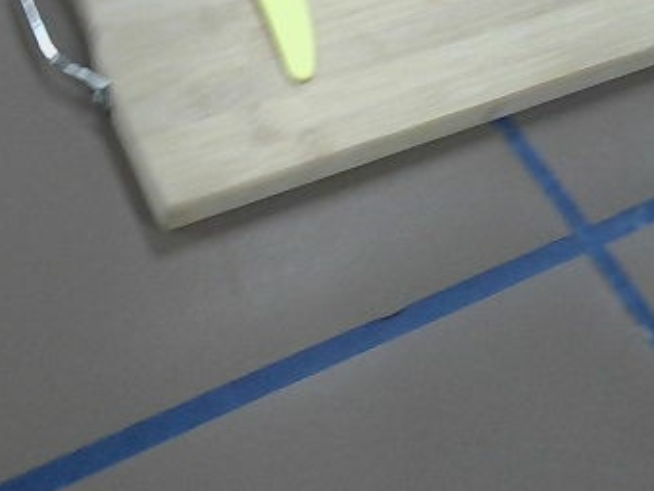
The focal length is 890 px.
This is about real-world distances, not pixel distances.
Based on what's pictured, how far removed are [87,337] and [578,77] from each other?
0.248 metres

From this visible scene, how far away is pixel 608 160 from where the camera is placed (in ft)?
1.360

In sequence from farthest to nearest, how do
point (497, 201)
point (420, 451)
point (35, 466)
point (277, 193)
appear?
point (497, 201), point (277, 193), point (420, 451), point (35, 466)

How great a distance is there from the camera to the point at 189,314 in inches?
13.19

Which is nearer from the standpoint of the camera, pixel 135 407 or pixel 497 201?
pixel 135 407

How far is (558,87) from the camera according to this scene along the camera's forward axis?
1.358 ft

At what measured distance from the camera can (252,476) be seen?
1.024ft

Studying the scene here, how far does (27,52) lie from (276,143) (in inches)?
4.68

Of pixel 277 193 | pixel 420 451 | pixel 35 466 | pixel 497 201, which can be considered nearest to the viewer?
pixel 35 466

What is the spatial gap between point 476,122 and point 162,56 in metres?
0.140

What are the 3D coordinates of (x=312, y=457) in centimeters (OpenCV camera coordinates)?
(-0.5, 7.4, 32.0)

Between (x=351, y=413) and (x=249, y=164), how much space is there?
0.336 feet

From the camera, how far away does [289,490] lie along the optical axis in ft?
1.027

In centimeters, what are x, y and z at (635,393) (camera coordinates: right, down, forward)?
(11.6, 5.6, 36.0)

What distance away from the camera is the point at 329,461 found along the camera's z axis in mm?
321

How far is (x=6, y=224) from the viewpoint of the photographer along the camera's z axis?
0.336 m

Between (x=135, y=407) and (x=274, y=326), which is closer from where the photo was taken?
(x=135, y=407)

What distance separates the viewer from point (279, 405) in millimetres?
326

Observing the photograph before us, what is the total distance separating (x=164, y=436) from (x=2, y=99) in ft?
0.520

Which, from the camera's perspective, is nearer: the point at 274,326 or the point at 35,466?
the point at 35,466

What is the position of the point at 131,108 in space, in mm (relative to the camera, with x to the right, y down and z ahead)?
(-79, -55, 354)

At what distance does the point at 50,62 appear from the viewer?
0.375 metres

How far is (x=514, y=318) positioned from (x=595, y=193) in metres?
0.078
